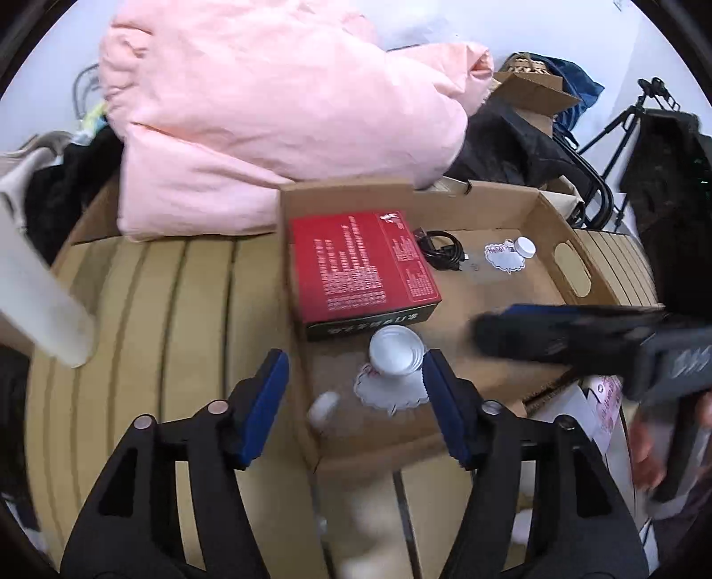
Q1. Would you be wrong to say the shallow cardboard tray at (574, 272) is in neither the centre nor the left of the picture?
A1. no

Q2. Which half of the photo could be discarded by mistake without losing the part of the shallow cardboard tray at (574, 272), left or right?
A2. left

